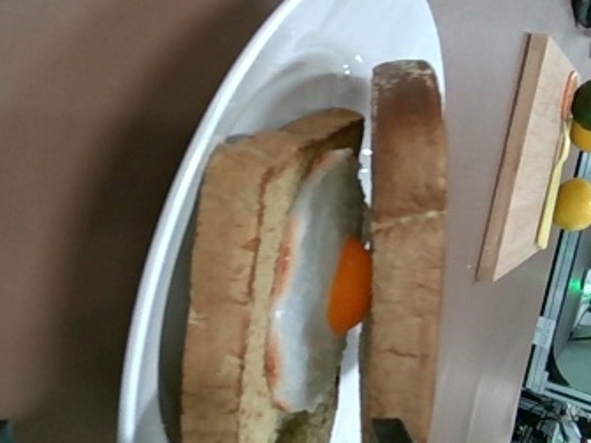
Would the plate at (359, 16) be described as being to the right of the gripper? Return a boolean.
true
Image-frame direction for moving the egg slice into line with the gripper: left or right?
left
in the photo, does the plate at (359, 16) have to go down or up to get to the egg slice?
down
